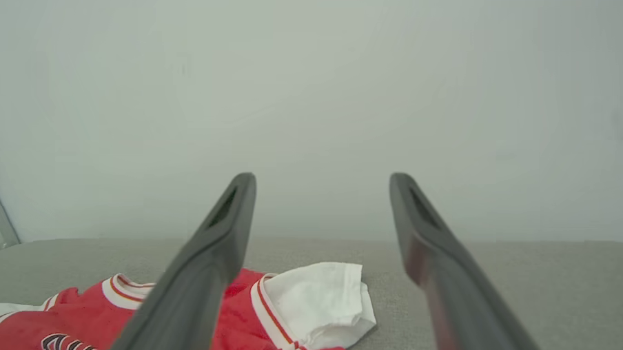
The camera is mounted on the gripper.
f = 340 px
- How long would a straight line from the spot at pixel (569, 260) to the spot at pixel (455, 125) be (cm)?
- around 25.4 centimetres
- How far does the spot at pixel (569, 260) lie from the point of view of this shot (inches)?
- around 14.8 inches
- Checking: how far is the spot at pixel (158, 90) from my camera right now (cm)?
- around 64.2 centimetres
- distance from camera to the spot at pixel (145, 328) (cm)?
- around 6.3 centimetres
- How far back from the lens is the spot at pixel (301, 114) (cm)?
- around 59.5 centimetres
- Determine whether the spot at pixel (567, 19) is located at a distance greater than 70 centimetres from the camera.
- no
